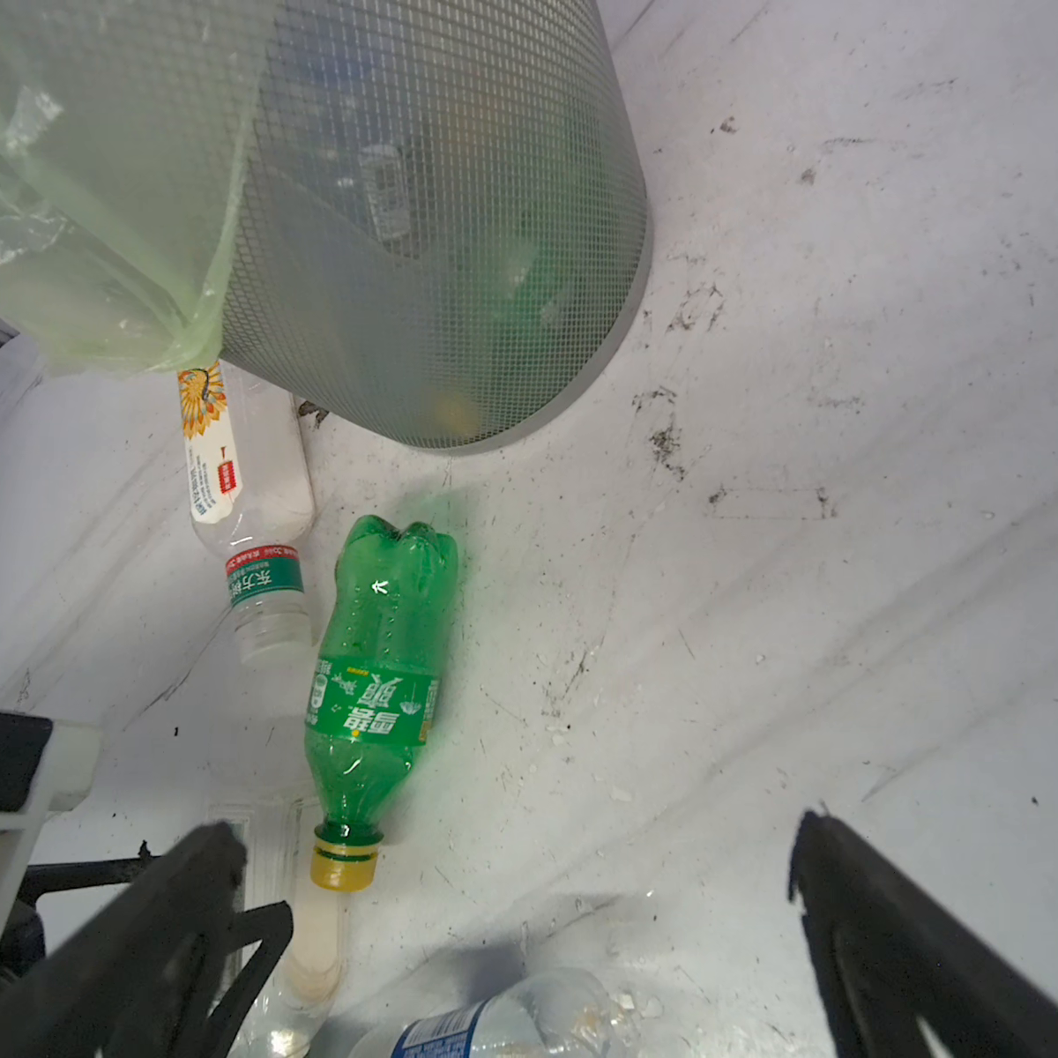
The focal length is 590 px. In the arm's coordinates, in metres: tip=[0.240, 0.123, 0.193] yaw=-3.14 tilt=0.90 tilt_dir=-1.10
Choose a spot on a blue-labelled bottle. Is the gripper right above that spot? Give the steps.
Blue-labelled bottle: at (468, 1020)
Going straight down, the gripper lands at: (731, 776)
Offset right in the picture ≈ -0.099 m
Offset up in the picture ≈ -0.084 m
Picture right, in the arm's axes = (cos(yaw), sin(yaw)) = (cos(-3.14), sin(-3.14)) = (-1.000, -0.002)
Picture up, in the arm's axes = (-sin(yaw), cos(yaw)) = (0.002, -1.000)
Move = offset right * picture right + offset up * picture up = -0.099 * (-1.000, -0.002) + (-0.084) * (0.002, -1.000) = (0.099, 0.084) m
New position = tip + move = (0.240, 0.123) + (0.099, 0.084) = (0.339, 0.207) m
Distance to move = sqrt(0.099^2 + 0.084^2) = 0.130 m
Lined up (within 0.02 m)? 0.130 >= 0.02, so no
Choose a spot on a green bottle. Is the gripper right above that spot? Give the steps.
Green bottle: at (380, 667)
Going straight down, the gripper lands at: (731, 776)
Offset right in the picture ≈ -0.141 m
Offset up in the picture ≈ 0.041 m
Picture right, in the arm's axes = (cos(yaw), sin(yaw)) = (cos(-3.14), sin(-3.14)) = (-1.000, -0.002)
Picture up, in the arm's axes = (-sin(yaw), cos(yaw)) = (0.002, -1.000)
Move = offset right * picture right + offset up * picture up = -0.141 * (-1.000, -0.002) + 0.041 * (0.002, -1.000) = (0.141, -0.041) m
New position = tip + move = (0.240, 0.123) + (0.141, -0.041) = (0.381, 0.082) m
Distance to move = sqrt(0.141^2 + (-0.041)^2) = 0.147 m
Lined up (within 0.02 m)? 0.147 >= 0.02, so no
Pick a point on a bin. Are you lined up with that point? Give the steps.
Bin: at (433, 231)
Going straight down, the gripper lands at: (731, 776)
Offset right in the picture ≈ -0.056 m
Offset up in the picture ≈ 0.170 m
Picture right, in the arm's axes = (cos(yaw), sin(yaw)) = (cos(-3.14), sin(-3.14)) = (-1.000, -0.002)
Picture up, in the arm's axes = (-sin(yaw), cos(yaw)) = (0.002, -1.000)
Move = offset right * picture right + offset up * picture up = -0.056 * (-1.000, -0.002) + 0.170 * (0.002, -1.000) = (0.056, -0.170) m
New position = tip + move = (0.240, 0.123) + (0.056, -0.170) = (0.296, -0.047) m
Distance to move = sqrt(0.056^2 + (-0.170)^2) = 0.179 m
Lined up (within 0.02 m)? 0.179 >= 0.02, so no
